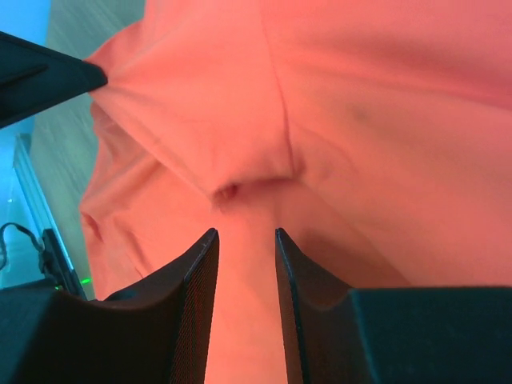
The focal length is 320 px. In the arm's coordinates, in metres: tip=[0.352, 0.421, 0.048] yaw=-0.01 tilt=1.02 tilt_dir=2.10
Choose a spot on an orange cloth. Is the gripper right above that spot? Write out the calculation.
Orange cloth: pixel (347, 124)
Spot straight below the gripper: (279, 227)
Offset right in the image ~ 0.043 m
Offset up in the image ~ 0.049 m
Image right, in the arm's axes = (cos(yaw), sin(yaw)) = (cos(-0.01), sin(-0.01)) = (1.000, -0.010)
Image up, in the arm's axes = (-sin(yaw), cos(yaw)) = (0.010, 1.000)
Move = offset right * image right + offset up * image up = 0.043 * (1.000, -0.010) + 0.049 * (0.010, 1.000) = (0.043, 0.049) m
Goal = tip + move = (0.352, 0.421) + (0.043, 0.049) = (0.395, 0.470) m
Distance to move = sqrt(0.043**2 + 0.049**2) = 0.065 m
Lined up (within 0.02 m)? 0.065 >= 0.02, so no
